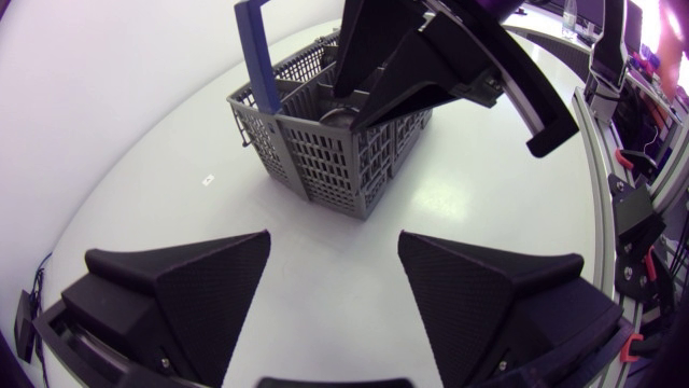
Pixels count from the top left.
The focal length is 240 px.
[INFO] depth to the basket at (322, 162): 19.2 cm
[INFO] the blue handle at (256, 54) distance to camera: 14.3 cm
[INFO] pixel (227, 140) to the basket at (322, 162) straight line: 25.7 cm
[INFO] pixel (427, 321) distance to camera: 8.4 cm
[INFO] pixel (435, 341) z-depth: 7.6 cm
